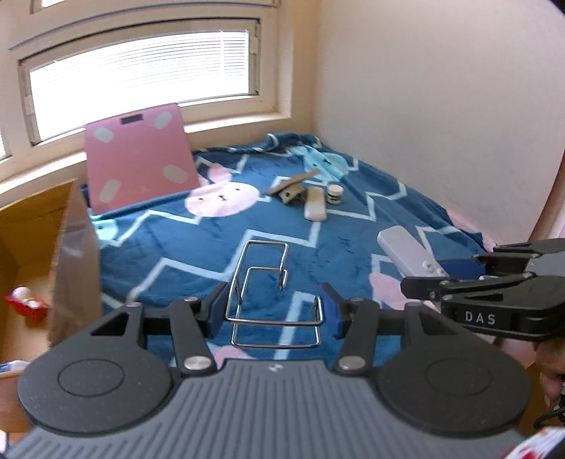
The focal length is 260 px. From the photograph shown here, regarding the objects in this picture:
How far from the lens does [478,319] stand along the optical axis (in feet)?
0.34

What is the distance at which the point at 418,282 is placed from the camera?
0.18 meters

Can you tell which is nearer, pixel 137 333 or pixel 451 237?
pixel 137 333

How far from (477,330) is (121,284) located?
0.41 meters

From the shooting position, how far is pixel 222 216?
0.48 meters

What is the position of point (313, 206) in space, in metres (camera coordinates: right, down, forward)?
(0.074, -0.033, 0.498)

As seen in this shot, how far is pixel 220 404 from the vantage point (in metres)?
0.05

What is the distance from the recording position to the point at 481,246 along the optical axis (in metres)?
0.41

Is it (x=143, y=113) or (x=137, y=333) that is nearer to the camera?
(x=137, y=333)

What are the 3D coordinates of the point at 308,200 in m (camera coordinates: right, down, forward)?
(0.067, -0.046, 0.514)

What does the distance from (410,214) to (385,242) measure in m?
0.35

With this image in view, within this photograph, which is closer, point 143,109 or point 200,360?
point 200,360

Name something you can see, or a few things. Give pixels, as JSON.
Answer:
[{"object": "wire rack", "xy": [267, 282]}]

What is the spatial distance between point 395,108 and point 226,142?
1.452 feet

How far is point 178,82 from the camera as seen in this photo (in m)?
0.62

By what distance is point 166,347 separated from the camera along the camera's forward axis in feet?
0.86

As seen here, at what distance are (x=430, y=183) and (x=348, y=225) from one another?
0.23 m

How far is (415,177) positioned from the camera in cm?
53.0
